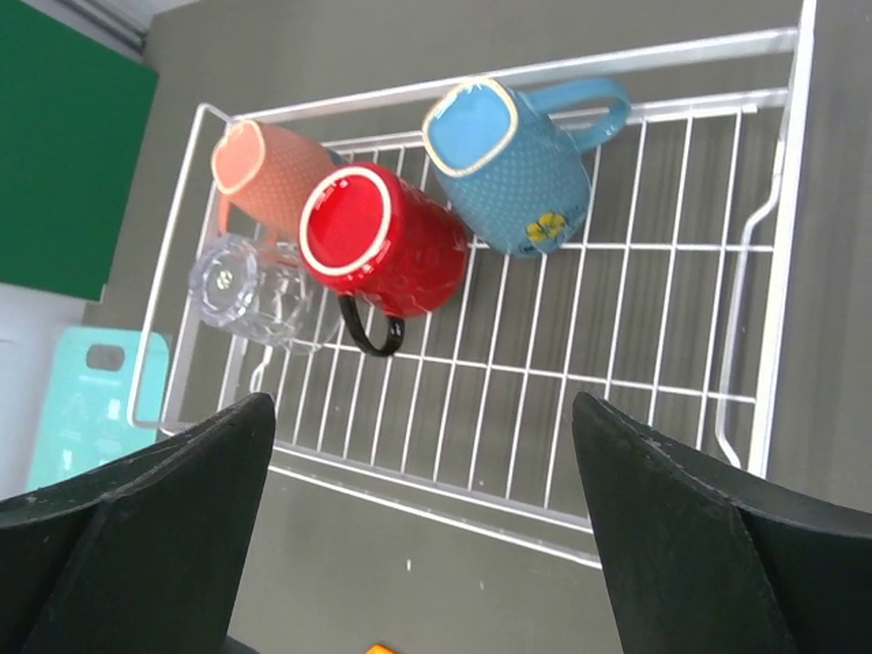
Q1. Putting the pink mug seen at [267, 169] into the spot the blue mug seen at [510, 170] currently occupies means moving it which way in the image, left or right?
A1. right

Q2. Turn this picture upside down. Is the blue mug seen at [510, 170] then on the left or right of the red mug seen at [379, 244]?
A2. left

